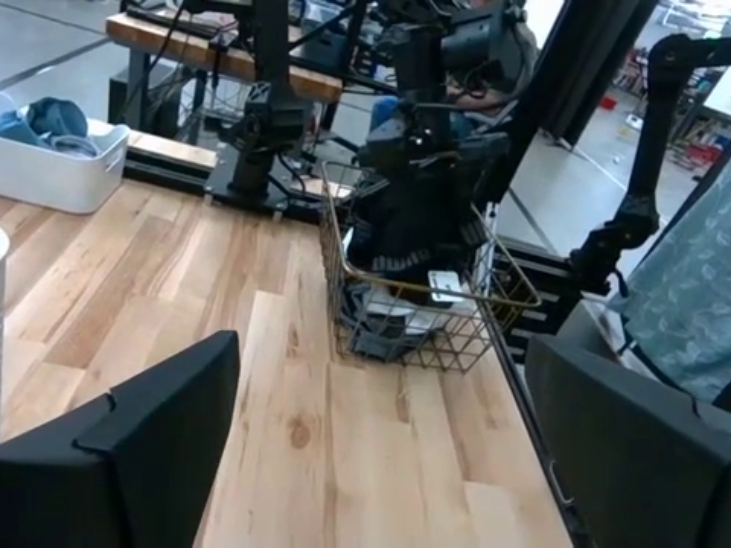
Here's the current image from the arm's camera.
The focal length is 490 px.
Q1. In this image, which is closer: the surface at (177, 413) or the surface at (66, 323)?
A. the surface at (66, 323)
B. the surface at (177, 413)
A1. B

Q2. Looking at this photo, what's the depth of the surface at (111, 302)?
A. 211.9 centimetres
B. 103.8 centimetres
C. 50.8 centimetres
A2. C

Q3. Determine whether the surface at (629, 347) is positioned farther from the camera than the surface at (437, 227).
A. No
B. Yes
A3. B

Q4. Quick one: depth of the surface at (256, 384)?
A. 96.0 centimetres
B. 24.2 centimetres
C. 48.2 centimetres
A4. C

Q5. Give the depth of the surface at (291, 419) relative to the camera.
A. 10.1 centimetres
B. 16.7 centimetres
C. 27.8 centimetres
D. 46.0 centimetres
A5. D

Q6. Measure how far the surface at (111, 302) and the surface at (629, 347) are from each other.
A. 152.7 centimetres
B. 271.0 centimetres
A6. B

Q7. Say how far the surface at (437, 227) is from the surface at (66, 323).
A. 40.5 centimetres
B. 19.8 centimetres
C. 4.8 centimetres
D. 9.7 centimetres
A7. A

